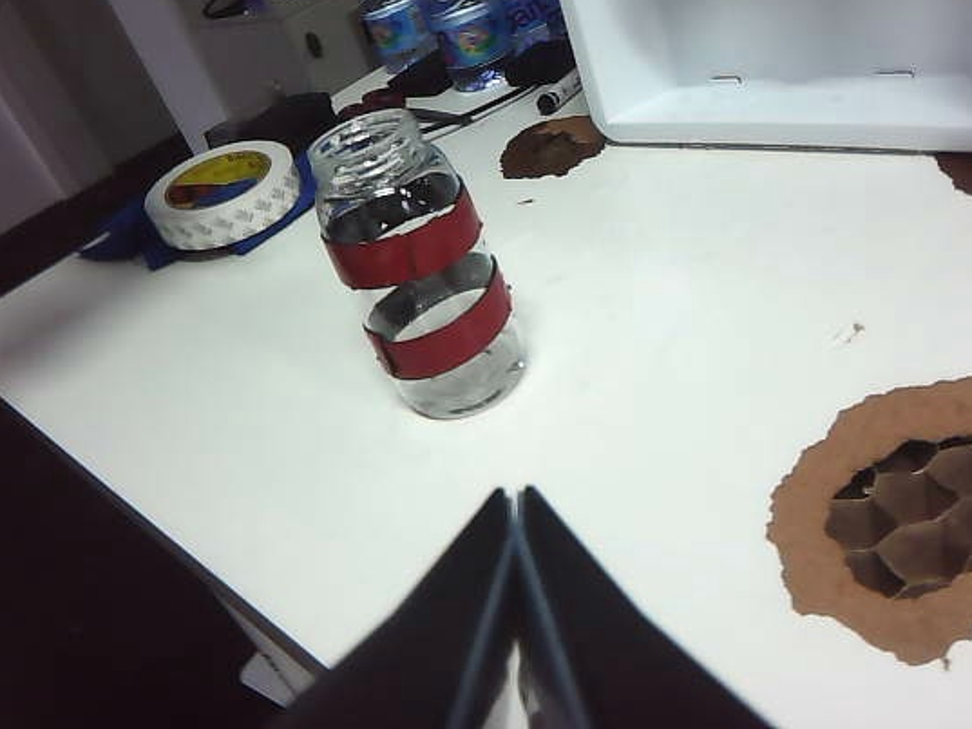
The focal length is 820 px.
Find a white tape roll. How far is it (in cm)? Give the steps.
Pixel: (185, 205)
Edge pixels: (153, 224), (294, 167)
Size in pixels = √((294 − 153)² + (224 − 167)²) = 152 px
Physical size ≈ 11.0 cm
Depth = focal length × physical size ÷ size in pixels = 820 × 11.0 ÷ 152 = 59.3 cm
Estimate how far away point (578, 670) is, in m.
0.065
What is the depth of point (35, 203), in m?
3.556
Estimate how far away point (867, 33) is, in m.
0.442
